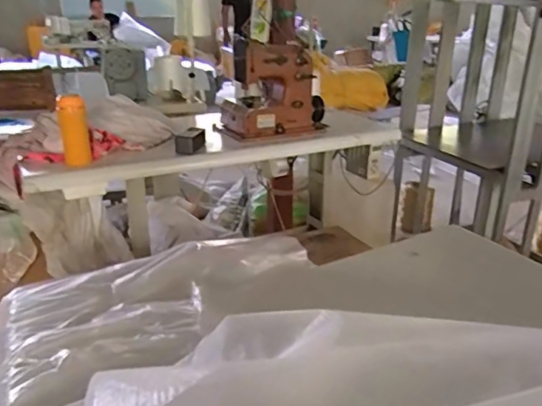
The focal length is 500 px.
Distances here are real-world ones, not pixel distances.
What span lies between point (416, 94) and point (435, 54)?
6.40 inches

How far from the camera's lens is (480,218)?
1913mm

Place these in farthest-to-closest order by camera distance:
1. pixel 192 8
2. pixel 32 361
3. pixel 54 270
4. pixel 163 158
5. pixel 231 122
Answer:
pixel 192 8
pixel 54 270
pixel 231 122
pixel 163 158
pixel 32 361

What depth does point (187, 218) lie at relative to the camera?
1985 millimetres

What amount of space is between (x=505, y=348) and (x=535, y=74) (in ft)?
3.787

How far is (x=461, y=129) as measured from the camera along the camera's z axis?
2033mm

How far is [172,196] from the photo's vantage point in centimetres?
207.0

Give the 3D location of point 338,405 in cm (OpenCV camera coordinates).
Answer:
(6.3, 19.1, 47.3)

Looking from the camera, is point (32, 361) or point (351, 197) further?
point (351, 197)

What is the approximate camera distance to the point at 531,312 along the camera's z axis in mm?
1089

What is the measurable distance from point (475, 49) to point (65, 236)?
1.660 metres

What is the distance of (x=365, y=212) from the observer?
1.924m

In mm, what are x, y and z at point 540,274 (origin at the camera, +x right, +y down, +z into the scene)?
(583, 154, 1083)

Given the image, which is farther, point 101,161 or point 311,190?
point 311,190

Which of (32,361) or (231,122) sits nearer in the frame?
(32,361)

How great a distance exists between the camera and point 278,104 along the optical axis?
1465 mm

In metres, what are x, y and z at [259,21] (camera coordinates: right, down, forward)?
(-0.043, -0.659, 1.811)

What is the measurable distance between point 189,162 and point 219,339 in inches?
33.74

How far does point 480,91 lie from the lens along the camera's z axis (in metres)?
2.000

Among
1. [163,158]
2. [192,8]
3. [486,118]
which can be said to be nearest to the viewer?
[163,158]

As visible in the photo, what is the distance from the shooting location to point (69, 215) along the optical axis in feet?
5.657

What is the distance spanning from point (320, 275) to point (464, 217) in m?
1.265

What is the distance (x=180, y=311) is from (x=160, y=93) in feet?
4.011
